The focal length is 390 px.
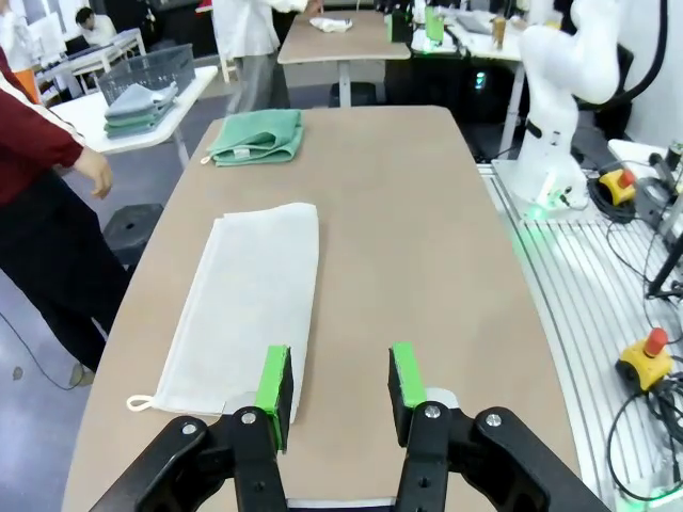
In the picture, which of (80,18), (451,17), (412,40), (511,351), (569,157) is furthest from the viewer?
(80,18)

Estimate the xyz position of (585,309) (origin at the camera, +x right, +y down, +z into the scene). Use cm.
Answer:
(46.6, 9.0, 63.4)

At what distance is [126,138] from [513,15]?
9.008ft

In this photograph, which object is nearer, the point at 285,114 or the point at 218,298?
the point at 218,298

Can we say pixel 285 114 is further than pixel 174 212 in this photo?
Yes

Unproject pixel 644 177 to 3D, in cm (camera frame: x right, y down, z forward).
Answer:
(85.4, -23.9, 83.5)

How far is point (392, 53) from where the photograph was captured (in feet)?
5.090

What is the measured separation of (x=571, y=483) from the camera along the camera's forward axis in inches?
2.75

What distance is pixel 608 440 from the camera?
0.457 meters

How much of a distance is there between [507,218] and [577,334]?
315mm

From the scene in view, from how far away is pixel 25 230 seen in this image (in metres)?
0.630

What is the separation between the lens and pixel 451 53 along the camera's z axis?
1702 mm

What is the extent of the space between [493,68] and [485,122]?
1.453 ft

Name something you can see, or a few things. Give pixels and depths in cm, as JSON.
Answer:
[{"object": "basket", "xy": [151, 73], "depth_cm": 103.3}, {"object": "green towel", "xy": [257, 140], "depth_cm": 75.8}, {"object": "cream towel", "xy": [251, 309], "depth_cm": 50.6}]

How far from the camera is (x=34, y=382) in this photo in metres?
1.343

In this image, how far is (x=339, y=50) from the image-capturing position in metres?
1.592

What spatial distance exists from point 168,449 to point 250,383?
363mm

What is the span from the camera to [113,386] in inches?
16.91
